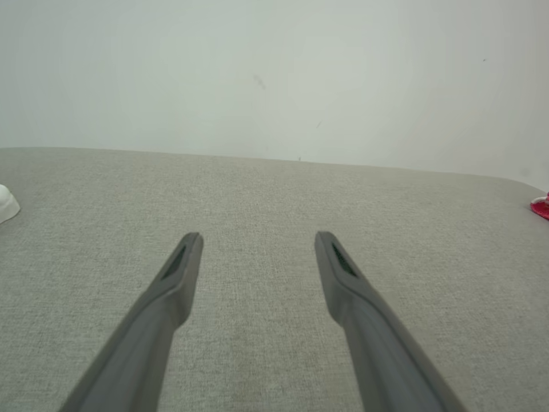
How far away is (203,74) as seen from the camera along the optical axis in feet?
1.95

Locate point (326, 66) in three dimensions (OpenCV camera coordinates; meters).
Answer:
(0.116, -0.313, 0.639)

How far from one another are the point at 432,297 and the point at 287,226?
0.434 ft

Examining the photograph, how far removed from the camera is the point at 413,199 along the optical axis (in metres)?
0.38

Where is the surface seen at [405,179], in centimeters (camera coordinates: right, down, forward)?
(19.3, -4.0, 43.8)

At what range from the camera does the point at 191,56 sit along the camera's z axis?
0.57 m

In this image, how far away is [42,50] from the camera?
50.7 centimetres

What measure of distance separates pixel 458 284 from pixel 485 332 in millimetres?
43

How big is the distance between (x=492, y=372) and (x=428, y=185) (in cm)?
28.5

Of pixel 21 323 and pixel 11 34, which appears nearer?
pixel 21 323

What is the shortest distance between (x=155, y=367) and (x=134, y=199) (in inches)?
9.86

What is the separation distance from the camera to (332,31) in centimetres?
60.0

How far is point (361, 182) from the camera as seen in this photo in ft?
1.32

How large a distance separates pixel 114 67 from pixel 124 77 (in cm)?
2.6

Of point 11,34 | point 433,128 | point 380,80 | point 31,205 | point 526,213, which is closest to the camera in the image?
point 31,205

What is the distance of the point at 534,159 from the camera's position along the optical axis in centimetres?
90.8

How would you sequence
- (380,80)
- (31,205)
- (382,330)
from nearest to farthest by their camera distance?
(382,330), (31,205), (380,80)

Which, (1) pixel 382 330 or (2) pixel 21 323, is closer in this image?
(1) pixel 382 330

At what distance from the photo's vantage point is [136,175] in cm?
32.8

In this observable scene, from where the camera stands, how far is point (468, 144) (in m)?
0.83

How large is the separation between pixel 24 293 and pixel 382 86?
2.467ft

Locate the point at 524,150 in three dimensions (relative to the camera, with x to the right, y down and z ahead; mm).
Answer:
(746, -166, 882)

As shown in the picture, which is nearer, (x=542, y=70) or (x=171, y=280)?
(x=171, y=280)
